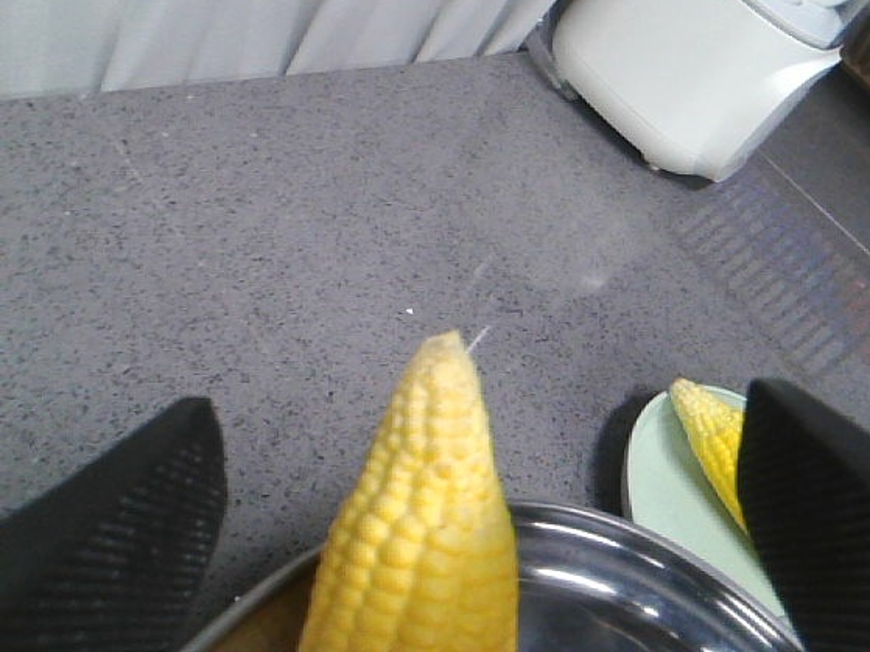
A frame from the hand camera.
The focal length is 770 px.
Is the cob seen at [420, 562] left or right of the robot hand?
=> left
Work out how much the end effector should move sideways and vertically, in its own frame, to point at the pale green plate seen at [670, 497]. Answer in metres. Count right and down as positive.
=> [0.103, 0.208]
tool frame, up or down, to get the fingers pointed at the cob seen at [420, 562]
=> down
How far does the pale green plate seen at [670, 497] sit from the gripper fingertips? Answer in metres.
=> 0.330
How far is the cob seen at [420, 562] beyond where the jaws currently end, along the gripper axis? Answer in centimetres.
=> 0.7
